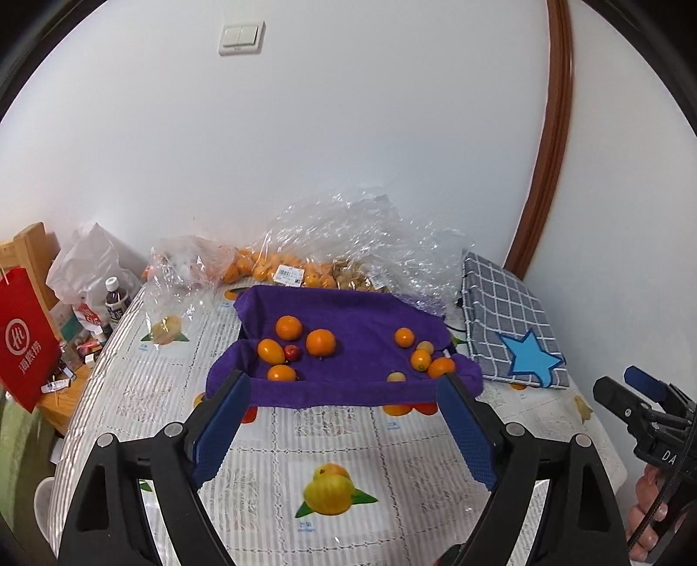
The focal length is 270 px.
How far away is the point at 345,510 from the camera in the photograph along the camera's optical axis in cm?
21.5

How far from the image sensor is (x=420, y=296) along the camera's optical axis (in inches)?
19.63

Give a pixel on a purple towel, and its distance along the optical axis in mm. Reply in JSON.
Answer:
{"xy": [362, 314], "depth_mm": 488}

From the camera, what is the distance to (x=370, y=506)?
0.729 ft

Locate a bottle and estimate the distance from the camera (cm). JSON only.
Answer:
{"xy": [116, 301], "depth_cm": 39.9}

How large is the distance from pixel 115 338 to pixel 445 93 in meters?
0.83

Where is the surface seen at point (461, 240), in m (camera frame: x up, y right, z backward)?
(0.115, 0.218, -0.457)

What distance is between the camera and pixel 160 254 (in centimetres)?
41.2

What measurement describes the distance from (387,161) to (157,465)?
620 millimetres

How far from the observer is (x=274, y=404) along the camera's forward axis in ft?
1.02

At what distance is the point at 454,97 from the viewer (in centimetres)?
44.7

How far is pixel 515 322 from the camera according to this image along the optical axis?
49.2 centimetres

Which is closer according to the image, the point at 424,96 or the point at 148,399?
the point at 148,399

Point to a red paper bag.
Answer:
(26, 340)

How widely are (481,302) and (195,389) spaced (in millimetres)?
529

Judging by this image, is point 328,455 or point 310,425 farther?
point 310,425

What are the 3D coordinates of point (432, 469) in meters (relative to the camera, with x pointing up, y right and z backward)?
(-0.202, 0.106, -0.264)

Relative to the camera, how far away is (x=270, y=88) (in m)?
0.40

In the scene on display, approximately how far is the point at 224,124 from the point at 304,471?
0.62 meters

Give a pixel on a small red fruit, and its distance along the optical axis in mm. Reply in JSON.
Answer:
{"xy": [292, 353], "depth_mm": 366}

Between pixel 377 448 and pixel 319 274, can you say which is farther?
pixel 319 274
